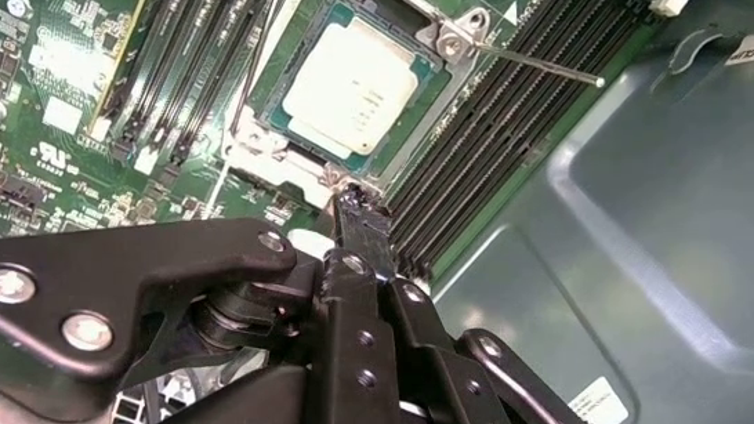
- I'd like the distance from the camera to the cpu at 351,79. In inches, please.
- 8.2 in
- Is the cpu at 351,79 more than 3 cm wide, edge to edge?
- yes
